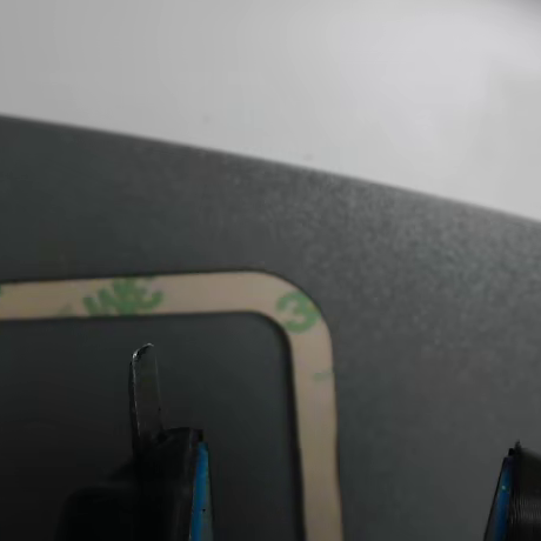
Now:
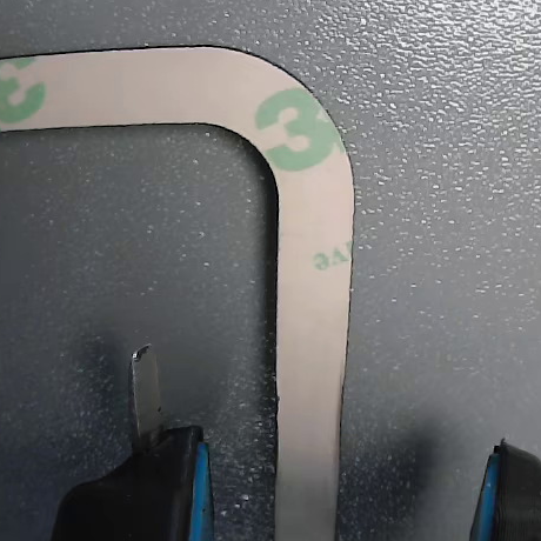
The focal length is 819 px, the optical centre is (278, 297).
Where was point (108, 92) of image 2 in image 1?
[197, 294]
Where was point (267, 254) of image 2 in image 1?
[287, 378]
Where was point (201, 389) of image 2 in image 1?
[255, 454]
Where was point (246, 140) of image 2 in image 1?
[272, 318]
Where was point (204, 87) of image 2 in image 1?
[248, 291]
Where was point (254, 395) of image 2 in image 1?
[285, 457]
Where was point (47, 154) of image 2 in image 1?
[165, 328]
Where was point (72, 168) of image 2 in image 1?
[179, 335]
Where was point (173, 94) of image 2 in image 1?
[232, 295]
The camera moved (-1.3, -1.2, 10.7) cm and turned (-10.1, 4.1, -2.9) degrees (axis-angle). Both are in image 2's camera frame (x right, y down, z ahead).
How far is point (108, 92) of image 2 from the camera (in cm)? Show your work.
Same point in image 1: (197, 294)
Lens distortion: too large to triangulate
Depth ≈ 11.2 cm
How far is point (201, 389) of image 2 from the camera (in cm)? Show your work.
Same point in image 1: (255, 454)
Lens distortion: small
Without the rotation = (255, 454) rotated by (10.1, -4.1, 2.9) degrees = (193, 305)
Disparity in y = 305 − 389 = -84 px
Pixels from centre = 305 − 297 = 8 px
Depth = (focal length × move down − pixels from centre × move ahead) / disparity = (819 × (-1.2) − 8 × 10.7) / (-84) = (-982.8 − 85.6) / (-84) = -1068.4 / (-84) = 12.7 cm
